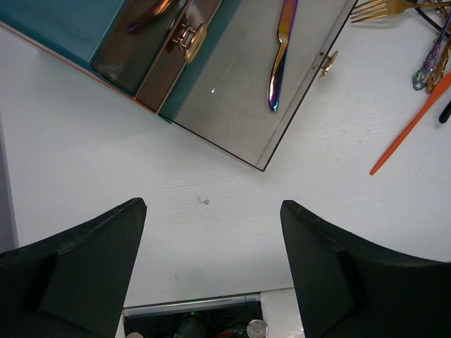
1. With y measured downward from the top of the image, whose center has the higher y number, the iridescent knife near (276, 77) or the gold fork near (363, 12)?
The iridescent knife.
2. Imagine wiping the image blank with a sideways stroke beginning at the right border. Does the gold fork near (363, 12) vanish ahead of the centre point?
Yes.
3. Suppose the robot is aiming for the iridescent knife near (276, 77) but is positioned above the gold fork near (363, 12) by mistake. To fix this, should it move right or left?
Left.
